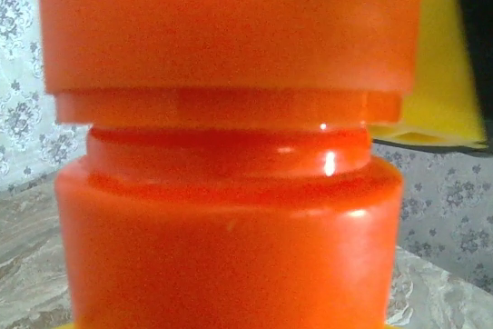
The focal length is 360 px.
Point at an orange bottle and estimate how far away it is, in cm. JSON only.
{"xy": [228, 204], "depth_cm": 4.4}
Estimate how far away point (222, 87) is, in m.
0.042
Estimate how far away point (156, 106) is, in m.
0.044
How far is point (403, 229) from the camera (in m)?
0.644
